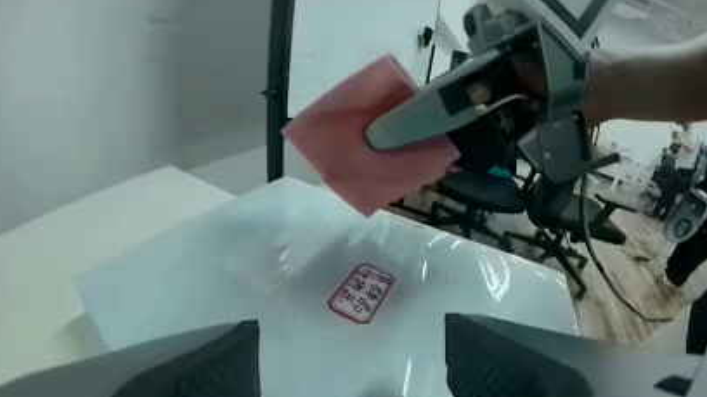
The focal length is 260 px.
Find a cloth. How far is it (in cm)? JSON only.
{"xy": [352, 130], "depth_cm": 18.9}
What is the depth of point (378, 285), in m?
0.18
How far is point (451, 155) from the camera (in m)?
0.19
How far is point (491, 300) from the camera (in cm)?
17.6
